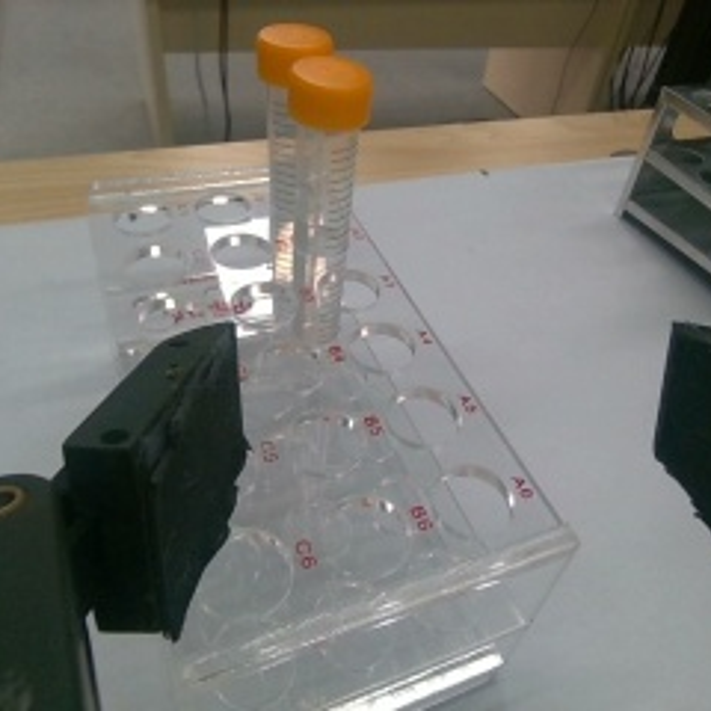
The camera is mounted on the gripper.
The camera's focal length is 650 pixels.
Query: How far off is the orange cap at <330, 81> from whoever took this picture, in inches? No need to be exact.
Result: 6 inches
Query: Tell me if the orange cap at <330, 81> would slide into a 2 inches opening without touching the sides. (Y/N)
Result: Y
